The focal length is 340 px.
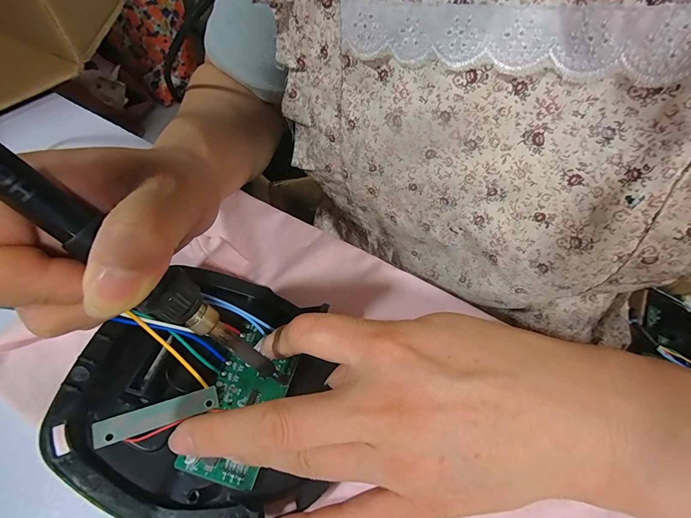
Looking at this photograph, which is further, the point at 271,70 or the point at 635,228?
the point at 271,70

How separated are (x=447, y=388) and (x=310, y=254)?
0.14 metres

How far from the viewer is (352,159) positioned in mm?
223

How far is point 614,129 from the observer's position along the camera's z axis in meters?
0.15

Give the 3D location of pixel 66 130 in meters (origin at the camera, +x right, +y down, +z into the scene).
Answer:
(-0.288, -0.132, 0.349)

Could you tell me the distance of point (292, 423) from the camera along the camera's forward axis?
0.13 meters

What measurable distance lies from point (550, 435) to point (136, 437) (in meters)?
0.18

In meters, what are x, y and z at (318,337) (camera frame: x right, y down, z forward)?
(-0.012, 0.036, 0.154)

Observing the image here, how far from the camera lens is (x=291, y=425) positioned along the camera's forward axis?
0.13 m

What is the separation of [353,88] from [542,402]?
186 mm

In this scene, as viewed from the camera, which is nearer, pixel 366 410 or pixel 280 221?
pixel 366 410

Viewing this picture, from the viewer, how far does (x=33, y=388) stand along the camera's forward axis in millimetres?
191

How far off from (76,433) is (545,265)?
24.5cm

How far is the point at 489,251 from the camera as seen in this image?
0.671 feet

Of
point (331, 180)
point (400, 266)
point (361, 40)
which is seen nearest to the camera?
point (361, 40)

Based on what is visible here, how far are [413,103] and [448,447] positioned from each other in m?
0.16

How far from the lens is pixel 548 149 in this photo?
0.552 ft

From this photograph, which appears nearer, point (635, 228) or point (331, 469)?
point (331, 469)

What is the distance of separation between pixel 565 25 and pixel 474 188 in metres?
0.08

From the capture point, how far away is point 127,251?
0.11m

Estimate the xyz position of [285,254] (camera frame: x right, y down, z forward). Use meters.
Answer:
(-0.044, -0.003, 0.248)

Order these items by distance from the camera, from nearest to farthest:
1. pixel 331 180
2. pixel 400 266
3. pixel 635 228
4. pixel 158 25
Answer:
pixel 635 228 < pixel 331 180 < pixel 400 266 < pixel 158 25

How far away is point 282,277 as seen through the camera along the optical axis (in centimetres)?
23.5
